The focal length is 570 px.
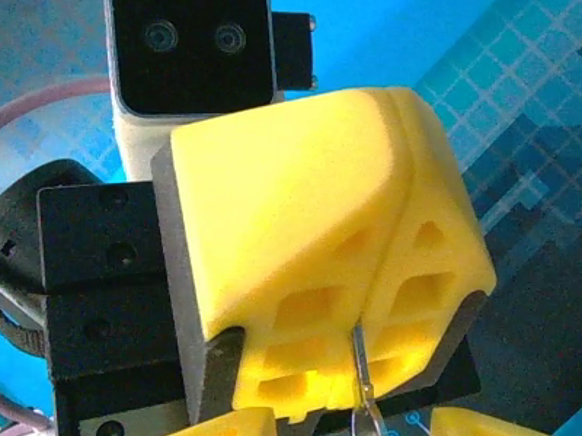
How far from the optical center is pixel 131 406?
0.442 feet

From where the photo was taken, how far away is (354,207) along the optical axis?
0.073 metres

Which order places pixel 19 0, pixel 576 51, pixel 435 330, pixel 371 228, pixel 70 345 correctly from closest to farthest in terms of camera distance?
pixel 371 228
pixel 435 330
pixel 70 345
pixel 576 51
pixel 19 0

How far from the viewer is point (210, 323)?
8.2cm

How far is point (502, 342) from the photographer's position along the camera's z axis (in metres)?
0.665

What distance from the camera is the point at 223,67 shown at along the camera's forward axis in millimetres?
159

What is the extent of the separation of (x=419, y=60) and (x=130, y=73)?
21.66 inches

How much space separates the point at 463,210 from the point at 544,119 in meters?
0.623

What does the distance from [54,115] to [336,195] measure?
675 mm

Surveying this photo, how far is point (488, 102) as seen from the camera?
2.099ft

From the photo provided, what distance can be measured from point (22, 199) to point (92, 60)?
0.520 metres

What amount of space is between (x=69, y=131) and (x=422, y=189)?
0.670m

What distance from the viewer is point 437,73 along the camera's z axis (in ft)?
2.112

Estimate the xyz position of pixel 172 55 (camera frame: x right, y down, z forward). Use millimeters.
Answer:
(-31, -42, 153)

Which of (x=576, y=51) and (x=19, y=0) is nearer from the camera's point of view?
(x=576, y=51)

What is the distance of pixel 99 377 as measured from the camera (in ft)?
0.441

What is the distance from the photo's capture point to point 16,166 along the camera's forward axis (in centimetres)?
69.3

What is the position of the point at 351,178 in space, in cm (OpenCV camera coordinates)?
(0.8, -0.5, 7.4)

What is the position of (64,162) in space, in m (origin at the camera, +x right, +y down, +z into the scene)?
(-0.085, -0.021, 0.222)

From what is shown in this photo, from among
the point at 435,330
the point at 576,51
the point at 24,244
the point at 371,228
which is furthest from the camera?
the point at 576,51

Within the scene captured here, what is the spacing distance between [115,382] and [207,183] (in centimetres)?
7.2

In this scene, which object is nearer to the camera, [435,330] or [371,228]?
[371,228]

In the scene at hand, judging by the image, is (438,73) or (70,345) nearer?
(70,345)
